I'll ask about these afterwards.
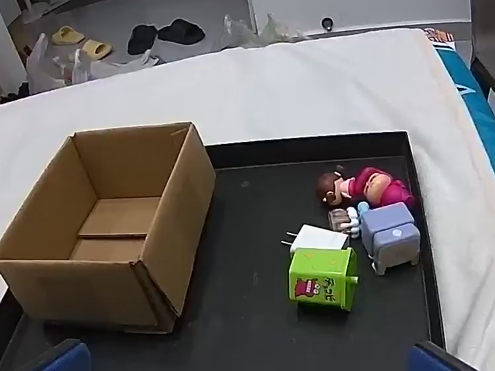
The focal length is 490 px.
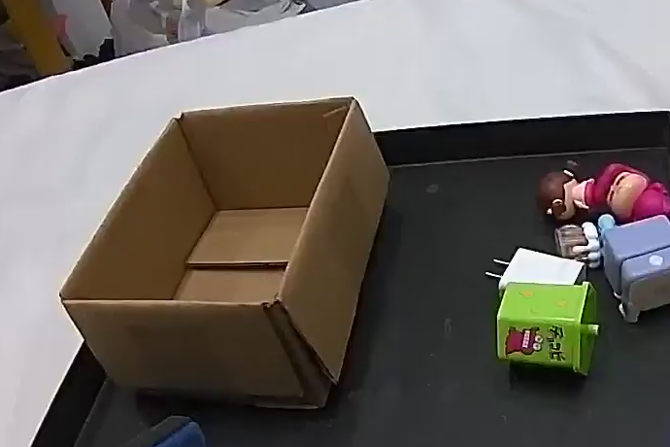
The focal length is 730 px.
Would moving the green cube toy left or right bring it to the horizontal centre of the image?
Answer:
Left
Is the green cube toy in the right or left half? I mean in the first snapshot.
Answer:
Right
